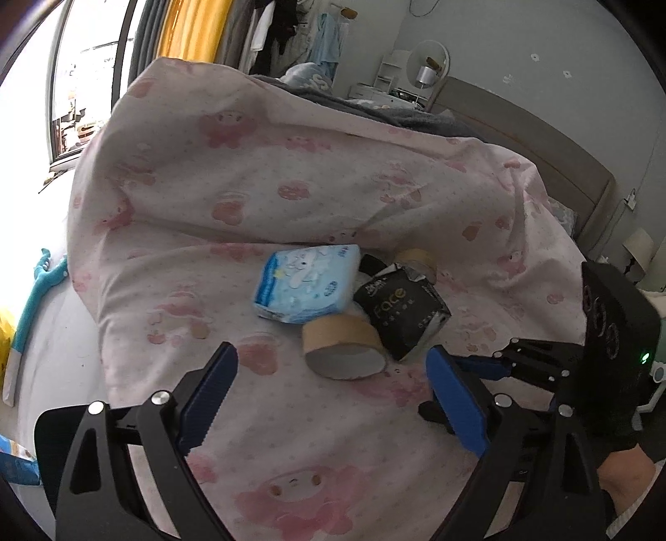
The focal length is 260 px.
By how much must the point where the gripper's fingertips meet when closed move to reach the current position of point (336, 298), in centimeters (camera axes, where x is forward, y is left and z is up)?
(2.2, -0.3, 2.1)

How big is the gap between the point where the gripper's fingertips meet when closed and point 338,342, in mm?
9

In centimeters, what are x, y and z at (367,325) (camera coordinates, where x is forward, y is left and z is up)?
(15.6, -2.2, -3.1)

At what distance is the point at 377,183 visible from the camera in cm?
24.4

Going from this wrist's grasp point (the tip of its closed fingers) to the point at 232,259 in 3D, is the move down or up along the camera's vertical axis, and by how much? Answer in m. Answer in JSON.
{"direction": "up", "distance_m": 0.049}

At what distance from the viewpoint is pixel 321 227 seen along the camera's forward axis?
9.27 inches

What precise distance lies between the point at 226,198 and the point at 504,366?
10.80 inches

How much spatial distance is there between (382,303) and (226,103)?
0.25 meters

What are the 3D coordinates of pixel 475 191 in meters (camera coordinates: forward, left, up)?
(0.261, -0.172, 0.101)

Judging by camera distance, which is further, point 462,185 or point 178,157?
point 462,185

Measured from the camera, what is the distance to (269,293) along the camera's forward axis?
7.15 inches

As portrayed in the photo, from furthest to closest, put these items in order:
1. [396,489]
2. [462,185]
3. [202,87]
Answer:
[462,185]
[202,87]
[396,489]

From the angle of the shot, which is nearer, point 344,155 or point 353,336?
point 353,336

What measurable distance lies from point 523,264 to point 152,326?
0.41 metres

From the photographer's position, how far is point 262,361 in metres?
0.16

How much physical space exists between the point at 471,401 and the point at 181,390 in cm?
10.2

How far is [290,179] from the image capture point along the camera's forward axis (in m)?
0.23

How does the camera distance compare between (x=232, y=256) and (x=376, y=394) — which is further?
(x=232, y=256)

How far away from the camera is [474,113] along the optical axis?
4.596 feet

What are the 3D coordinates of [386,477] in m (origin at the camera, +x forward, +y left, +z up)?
(0.114, -0.033, -0.120)

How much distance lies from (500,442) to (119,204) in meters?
0.34

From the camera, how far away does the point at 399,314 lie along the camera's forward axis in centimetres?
19.2

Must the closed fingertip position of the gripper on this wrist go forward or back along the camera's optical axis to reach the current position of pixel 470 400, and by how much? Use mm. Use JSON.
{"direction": "back", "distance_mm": 60}

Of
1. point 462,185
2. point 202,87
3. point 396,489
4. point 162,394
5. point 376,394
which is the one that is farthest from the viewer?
point 462,185

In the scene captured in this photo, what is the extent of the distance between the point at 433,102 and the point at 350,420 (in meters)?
2.21

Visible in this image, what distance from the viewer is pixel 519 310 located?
30.2 cm

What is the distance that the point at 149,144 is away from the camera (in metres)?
0.18
